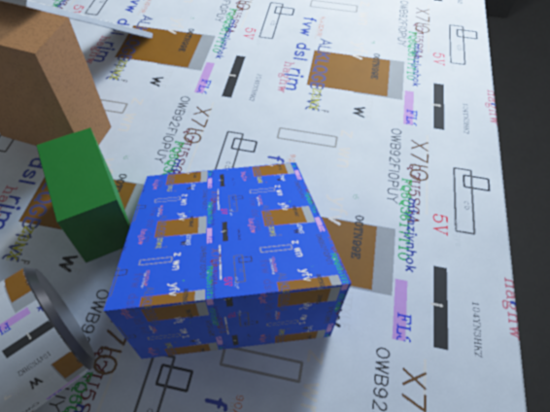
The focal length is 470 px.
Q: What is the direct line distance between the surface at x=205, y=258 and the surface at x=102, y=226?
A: about 9.4 cm
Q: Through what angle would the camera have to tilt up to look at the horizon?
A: about 58°
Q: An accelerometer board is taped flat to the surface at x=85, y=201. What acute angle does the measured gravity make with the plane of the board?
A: about 90°
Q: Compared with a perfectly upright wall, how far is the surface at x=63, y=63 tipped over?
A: about 0°
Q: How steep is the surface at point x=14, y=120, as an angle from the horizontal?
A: about 90°
